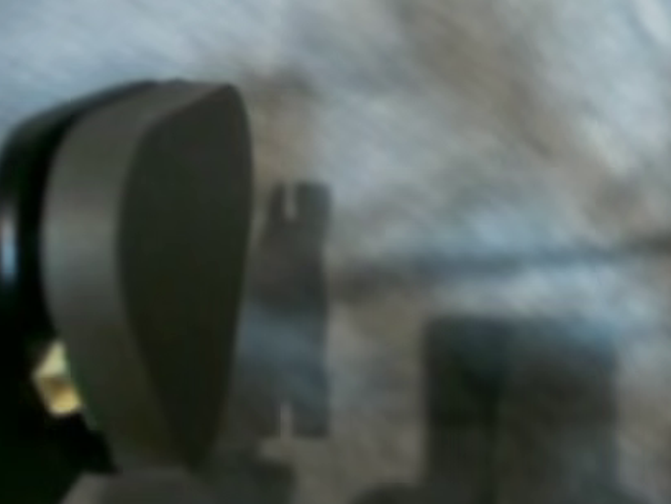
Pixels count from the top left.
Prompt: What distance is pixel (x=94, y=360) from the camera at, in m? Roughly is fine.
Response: 0.08 m

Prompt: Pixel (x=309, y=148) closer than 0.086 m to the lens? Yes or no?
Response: no

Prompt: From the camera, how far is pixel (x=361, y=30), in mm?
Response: 164 mm

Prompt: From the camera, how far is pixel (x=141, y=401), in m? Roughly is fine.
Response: 0.08 m

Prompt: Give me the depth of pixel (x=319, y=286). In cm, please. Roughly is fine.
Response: 17 cm

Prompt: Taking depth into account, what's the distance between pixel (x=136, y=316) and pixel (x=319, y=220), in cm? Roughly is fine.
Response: 9 cm

